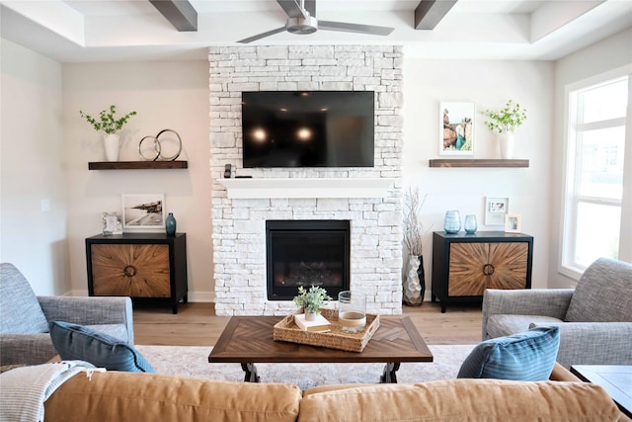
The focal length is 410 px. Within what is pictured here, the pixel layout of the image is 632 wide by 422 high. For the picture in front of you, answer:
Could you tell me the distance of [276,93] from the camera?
3934 mm

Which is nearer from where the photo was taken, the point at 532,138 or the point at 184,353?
the point at 184,353

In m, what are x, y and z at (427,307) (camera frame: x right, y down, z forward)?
(1.17, 1.02, 4.34)

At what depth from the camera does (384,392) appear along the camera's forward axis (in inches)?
44.6

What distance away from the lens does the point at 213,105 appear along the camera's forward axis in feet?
13.1

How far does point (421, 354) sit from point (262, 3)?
3.12 meters

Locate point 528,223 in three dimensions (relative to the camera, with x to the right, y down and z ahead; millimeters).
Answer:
(2352, 142, 4559)

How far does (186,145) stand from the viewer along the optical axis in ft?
14.5

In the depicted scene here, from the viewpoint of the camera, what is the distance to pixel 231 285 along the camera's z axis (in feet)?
13.4

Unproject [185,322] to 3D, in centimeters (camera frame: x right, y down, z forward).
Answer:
(-126, 107, 396)

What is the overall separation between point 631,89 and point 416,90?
1858mm

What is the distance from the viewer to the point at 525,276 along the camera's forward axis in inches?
164

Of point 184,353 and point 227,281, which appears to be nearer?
point 184,353

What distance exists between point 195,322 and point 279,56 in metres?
2.67

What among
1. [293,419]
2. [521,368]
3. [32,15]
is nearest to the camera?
[293,419]

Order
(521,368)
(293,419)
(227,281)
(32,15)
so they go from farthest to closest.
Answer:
(227,281), (32,15), (521,368), (293,419)

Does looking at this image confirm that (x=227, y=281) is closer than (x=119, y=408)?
No

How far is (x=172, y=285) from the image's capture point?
163 inches

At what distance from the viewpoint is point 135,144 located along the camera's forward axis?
14.6ft

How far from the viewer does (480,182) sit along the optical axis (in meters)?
4.49

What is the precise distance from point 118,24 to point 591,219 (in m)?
4.87

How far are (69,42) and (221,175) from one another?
69.9 inches

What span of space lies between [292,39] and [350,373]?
9.49 ft
